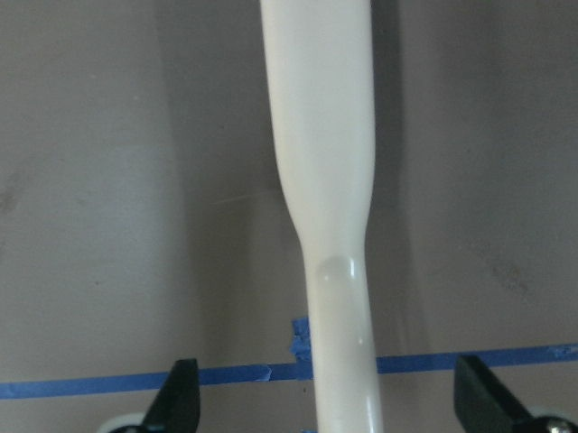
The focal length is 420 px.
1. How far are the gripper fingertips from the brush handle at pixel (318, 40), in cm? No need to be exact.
12
